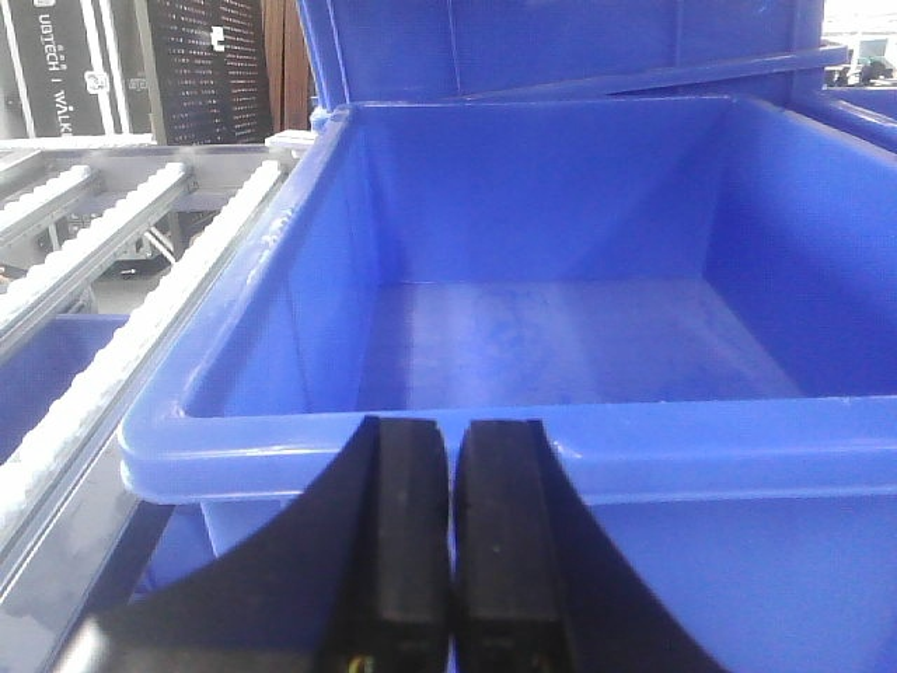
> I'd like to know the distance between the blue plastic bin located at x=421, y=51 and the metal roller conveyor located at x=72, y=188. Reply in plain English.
Straight-line distance, the blue plastic bin located at x=421, y=51 to the metal roller conveyor located at x=72, y=188: 63.7 cm.
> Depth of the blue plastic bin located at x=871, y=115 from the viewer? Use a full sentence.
The blue plastic bin located at x=871, y=115 is at a depth of 48.4 cm.
